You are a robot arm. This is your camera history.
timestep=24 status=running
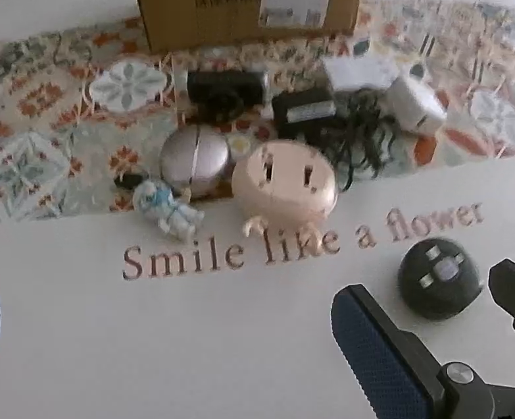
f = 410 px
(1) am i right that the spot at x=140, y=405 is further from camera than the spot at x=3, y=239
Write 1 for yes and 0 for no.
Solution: 0
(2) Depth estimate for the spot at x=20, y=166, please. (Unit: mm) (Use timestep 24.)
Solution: 306 mm
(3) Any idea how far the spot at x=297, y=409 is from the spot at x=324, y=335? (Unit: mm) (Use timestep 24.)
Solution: 49 mm
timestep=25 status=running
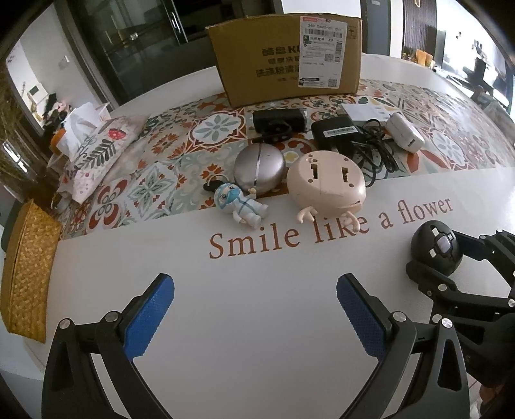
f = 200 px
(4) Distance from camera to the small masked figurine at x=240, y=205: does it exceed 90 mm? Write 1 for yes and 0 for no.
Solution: 1
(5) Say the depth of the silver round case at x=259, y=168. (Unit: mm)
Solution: 181 mm
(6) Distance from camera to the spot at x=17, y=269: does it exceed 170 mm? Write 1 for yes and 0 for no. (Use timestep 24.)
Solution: 1
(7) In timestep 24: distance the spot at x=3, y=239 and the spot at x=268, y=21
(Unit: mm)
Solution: 327 mm
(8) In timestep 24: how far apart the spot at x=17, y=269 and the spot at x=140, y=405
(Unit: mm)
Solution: 134 mm
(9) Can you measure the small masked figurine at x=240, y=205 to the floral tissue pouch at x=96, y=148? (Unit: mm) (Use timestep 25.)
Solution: 312 mm
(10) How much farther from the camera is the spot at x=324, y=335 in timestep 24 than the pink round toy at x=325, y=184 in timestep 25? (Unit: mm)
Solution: 97 mm
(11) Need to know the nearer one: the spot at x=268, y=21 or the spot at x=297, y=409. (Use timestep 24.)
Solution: The spot at x=297, y=409
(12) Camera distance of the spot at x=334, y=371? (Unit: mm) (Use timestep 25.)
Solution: 109 mm
